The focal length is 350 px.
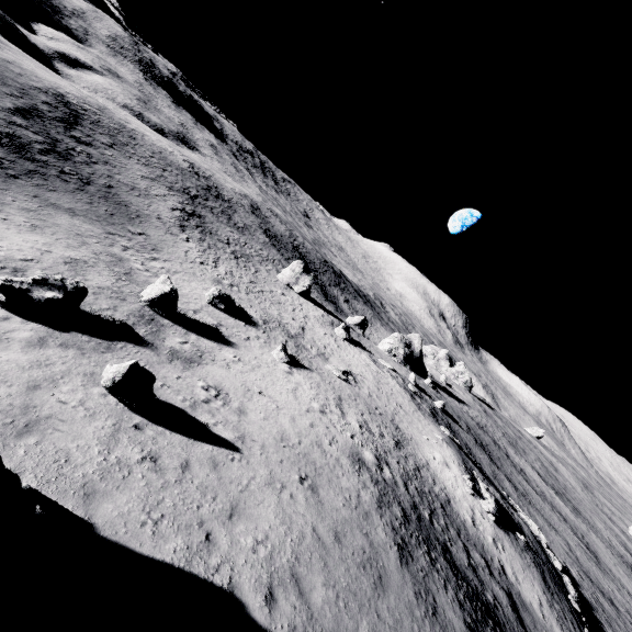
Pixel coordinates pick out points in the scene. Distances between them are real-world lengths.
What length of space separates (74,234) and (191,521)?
25.3 m

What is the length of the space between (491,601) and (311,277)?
1867 inches

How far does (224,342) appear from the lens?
79.5ft

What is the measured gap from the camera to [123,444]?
10086 mm

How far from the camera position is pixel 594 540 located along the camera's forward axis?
210ft

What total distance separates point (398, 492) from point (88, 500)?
15.9 meters

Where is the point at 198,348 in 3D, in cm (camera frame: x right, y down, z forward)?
(-693, 187, 2055)

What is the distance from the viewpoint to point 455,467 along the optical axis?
30.0 m

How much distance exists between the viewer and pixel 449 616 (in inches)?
529

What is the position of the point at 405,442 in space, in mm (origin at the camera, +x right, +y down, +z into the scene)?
(7014, 9915, 28156)

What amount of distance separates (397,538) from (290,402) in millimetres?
8751

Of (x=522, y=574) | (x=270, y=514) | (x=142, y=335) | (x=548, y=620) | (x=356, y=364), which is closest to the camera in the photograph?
(x=270, y=514)

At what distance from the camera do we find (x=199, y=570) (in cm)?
824

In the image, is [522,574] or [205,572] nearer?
[205,572]

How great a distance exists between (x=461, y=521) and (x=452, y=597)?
375 inches

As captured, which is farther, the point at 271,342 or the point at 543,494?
the point at 543,494

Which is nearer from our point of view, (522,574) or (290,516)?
(290,516)

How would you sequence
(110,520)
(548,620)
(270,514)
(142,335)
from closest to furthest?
(110,520) < (270,514) < (142,335) < (548,620)

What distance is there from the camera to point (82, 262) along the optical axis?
73.1ft

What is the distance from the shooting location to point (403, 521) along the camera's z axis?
1697cm

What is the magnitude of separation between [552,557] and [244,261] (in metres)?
47.7

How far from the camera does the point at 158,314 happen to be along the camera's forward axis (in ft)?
71.7

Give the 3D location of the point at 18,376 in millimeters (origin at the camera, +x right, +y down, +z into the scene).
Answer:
(-8820, 1789, 10301)
